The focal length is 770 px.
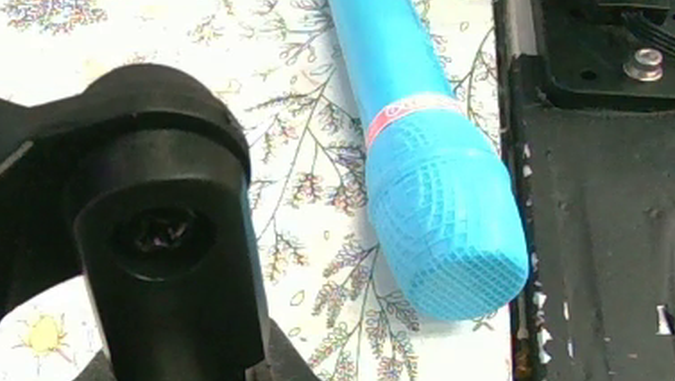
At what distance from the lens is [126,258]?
8.5 centimetres

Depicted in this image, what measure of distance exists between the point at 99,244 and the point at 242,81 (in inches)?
10.10

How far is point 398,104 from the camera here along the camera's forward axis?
26.9 centimetres

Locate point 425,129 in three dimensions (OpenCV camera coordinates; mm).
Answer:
(27, -19, 254)

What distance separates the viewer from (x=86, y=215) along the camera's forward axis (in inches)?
3.12

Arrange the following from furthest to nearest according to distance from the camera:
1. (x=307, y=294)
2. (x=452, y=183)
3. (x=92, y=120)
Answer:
(x=307, y=294) > (x=452, y=183) > (x=92, y=120)

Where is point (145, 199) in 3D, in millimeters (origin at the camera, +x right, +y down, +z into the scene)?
(-20, 1, 80)

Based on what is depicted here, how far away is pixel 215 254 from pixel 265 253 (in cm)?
18.4

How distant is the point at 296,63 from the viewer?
1.117 feet

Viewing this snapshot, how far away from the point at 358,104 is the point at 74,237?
0.216 metres

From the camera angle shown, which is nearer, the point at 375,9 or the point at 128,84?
the point at 128,84

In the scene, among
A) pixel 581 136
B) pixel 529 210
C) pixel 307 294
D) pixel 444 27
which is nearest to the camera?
pixel 307 294

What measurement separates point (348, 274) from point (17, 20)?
8.50 inches

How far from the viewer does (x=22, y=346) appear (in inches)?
9.52

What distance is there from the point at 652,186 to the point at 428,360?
4.34 inches

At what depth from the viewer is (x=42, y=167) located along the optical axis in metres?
0.078

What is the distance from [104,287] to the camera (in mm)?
87

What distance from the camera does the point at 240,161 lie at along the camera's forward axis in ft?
0.290

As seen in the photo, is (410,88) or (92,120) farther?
(410,88)

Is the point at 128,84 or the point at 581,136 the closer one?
the point at 128,84

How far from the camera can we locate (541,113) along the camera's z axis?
0.319m

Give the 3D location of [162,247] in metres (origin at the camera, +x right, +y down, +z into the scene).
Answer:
(-0.021, 0.007, 0.088)

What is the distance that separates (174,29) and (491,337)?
203 mm
